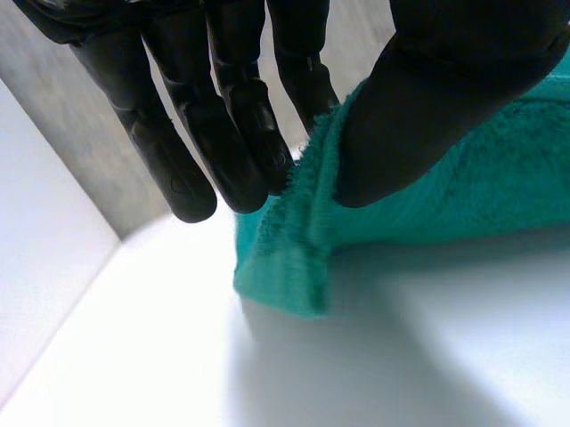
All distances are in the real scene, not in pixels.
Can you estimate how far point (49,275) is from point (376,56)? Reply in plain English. 0.615 meters
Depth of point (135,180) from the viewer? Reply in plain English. 0.627 meters from the camera.
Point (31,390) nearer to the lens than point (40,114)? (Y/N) Y
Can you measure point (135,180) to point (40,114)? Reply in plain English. They're about 0.179 meters apart.
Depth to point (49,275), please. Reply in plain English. I'd say 0.443 meters.
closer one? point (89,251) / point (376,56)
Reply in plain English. I'd say point (89,251).
